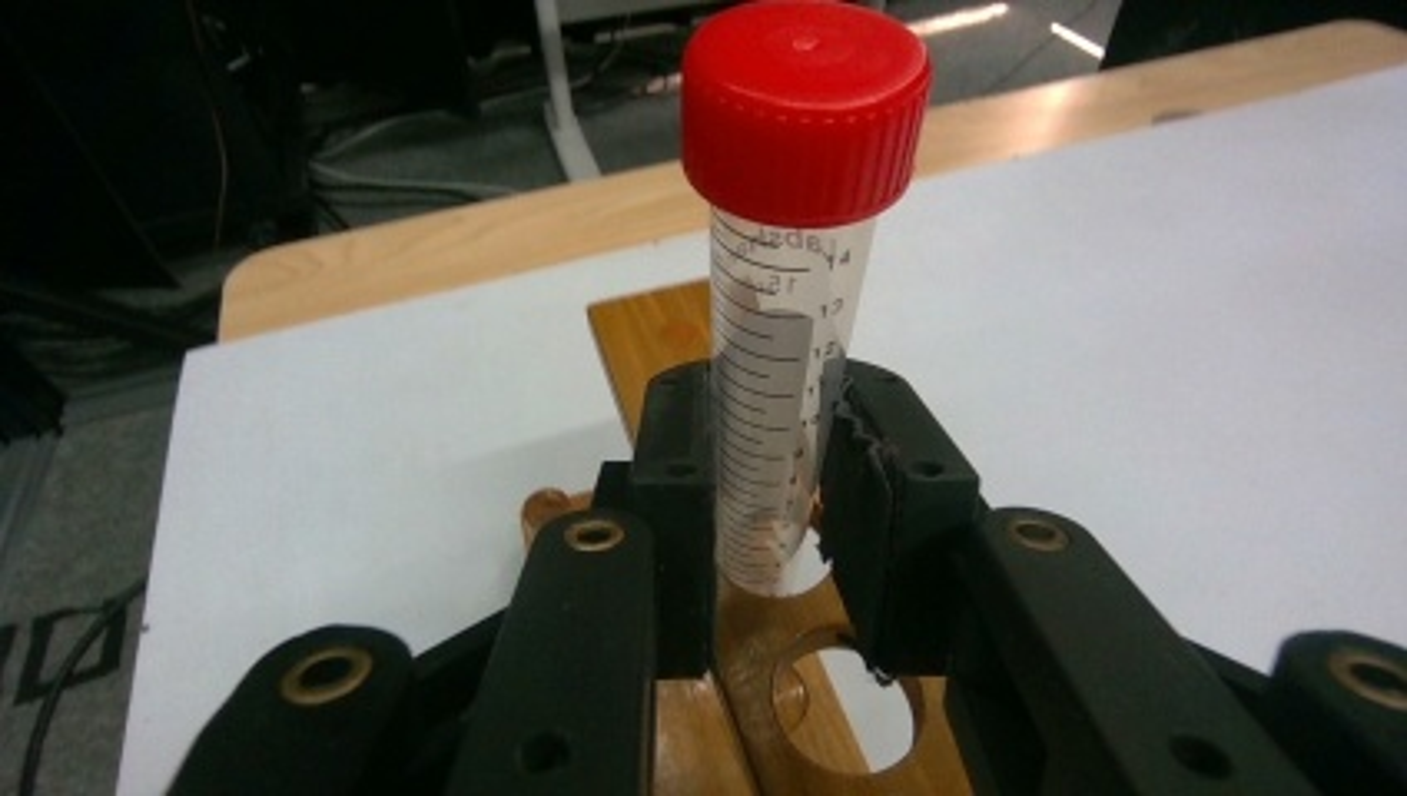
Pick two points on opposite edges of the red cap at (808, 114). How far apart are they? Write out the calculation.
Actual size ≈ 2.0 cm
Edges: (685, 114), (920, 114)
Size in the image = 920 - 685 = 235 px
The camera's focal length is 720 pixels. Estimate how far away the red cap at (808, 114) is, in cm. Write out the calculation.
Distance from the camera = focal length · actual size / size in the image = 720 · 2.0 / 235 = 6.1 cm
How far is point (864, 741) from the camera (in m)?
0.184
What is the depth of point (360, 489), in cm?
24.1
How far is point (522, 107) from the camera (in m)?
1.755
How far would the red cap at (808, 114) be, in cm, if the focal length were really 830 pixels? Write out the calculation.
Distance from the camera = focal length · actual size / size in the image = 830 · 2.0 / 235 = 7.1 cm
